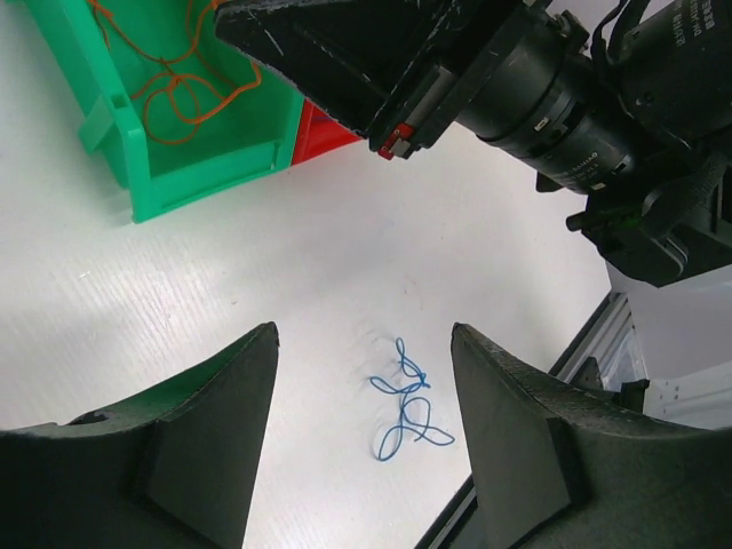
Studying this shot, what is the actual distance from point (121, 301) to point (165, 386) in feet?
0.728

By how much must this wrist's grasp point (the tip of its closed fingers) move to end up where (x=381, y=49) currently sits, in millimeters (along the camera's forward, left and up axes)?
(39, -7, 115)

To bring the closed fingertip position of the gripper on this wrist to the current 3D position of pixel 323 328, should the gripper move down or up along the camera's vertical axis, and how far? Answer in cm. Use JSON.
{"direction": "down", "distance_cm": 2.3}

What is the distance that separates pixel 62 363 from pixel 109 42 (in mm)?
202

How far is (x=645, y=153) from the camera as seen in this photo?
0.221 meters

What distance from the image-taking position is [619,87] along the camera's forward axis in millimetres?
196

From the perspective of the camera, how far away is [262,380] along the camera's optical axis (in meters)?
0.127

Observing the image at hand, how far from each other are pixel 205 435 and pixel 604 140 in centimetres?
21.5

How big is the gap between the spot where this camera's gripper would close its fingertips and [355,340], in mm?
263

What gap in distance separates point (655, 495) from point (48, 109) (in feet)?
1.086

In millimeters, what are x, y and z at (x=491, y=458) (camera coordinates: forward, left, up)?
(102, -28, -40)

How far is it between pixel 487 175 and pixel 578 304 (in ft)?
0.983

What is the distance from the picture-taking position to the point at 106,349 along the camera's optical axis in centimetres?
27.5

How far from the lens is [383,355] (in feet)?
1.417

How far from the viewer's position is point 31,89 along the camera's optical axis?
0.257 metres

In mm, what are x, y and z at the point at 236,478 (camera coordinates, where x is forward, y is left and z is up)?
(103, 30, -45)

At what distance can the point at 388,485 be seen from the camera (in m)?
0.426

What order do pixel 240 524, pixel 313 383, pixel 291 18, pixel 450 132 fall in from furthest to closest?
1. pixel 450 132
2. pixel 313 383
3. pixel 291 18
4. pixel 240 524

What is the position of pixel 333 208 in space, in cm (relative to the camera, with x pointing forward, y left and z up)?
(40.2, 3.1, 6.5)

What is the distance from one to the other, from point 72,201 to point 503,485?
0.285 meters

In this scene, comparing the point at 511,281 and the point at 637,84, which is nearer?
the point at 637,84

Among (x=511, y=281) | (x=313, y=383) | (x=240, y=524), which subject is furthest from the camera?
(x=511, y=281)

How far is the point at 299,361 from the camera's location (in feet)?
1.209

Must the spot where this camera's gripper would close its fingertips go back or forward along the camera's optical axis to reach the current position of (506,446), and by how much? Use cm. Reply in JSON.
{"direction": "back", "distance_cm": 5.9}

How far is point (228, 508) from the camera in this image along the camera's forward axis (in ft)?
0.316

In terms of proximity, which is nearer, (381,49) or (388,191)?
(381,49)

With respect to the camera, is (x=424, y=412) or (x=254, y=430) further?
(x=424, y=412)
